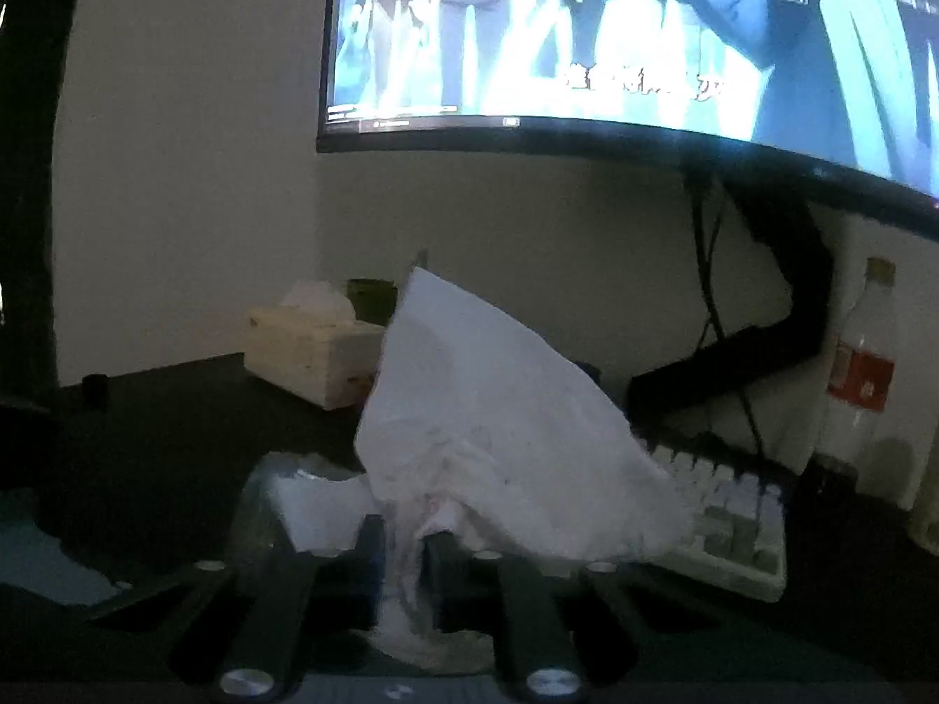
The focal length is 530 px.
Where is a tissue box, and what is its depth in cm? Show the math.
Location: (319, 359)
Edge pixels: (301, 396), (317, 316)
Span in the image = sqrt((317 - 301)^2 + (396 - 316)^2) = 82 px
Real span: about 8.0 cm
Depth = focal length * real span / span in the image = 530 * 8.0 / 82 = 51.7 cm
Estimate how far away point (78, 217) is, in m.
0.952
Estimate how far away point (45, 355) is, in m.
1.048
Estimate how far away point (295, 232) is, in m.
0.817
